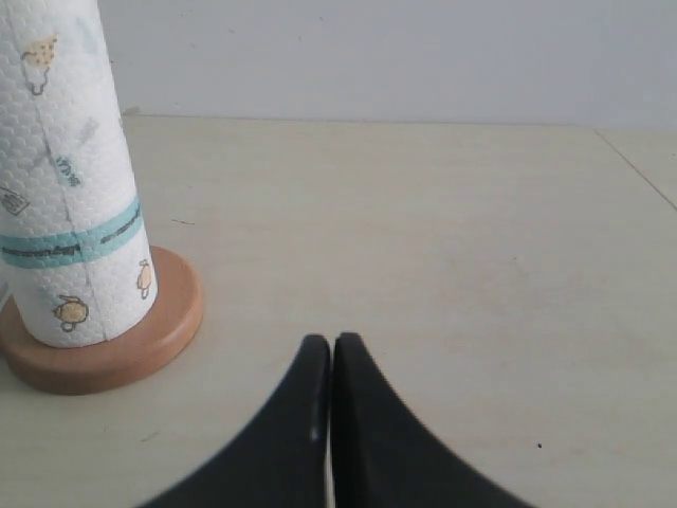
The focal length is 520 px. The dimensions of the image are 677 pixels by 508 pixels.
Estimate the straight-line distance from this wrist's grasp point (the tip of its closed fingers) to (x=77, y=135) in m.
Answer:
0.194

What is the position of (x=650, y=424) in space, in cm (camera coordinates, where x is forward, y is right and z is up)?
(30.9, 18.4, -11.3)

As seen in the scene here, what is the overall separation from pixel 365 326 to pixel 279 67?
0.383 metres

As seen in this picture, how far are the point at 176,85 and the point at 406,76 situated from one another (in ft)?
0.924

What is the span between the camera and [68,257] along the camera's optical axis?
279 mm

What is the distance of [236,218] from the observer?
0.476m

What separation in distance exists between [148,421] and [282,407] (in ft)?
0.821

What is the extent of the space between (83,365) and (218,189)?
24.4 centimetres

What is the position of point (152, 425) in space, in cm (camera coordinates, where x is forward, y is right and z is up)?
(29.8, -10.4, -11.0)

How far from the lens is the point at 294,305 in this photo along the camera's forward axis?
0.383 m

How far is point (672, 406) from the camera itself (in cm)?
32.0

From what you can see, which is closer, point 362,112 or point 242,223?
point 242,223

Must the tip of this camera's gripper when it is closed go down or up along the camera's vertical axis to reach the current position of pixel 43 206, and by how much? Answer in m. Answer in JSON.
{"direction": "up", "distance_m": 0.044}

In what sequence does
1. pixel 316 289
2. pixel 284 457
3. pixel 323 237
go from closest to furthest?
pixel 284 457 < pixel 316 289 < pixel 323 237

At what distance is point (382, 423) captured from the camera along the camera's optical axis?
8.0 centimetres

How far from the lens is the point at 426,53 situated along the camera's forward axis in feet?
2.027

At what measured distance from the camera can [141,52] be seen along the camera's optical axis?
0.620 m

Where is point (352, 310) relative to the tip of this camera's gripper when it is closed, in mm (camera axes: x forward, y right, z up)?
(260, 12, -25)

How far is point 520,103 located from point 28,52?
570 millimetres

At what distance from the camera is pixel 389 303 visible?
38.8cm

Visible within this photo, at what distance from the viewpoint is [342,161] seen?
0.579m

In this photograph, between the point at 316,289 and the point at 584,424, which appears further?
the point at 316,289

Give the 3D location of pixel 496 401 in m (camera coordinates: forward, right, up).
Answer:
(0.318, 0.097, -0.103)

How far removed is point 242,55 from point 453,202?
309mm

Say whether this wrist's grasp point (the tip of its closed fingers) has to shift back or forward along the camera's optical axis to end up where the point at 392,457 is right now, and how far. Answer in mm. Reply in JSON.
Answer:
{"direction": "back", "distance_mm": 50}

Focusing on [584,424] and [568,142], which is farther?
[568,142]

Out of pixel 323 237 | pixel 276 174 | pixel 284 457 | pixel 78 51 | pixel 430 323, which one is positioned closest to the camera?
pixel 284 457
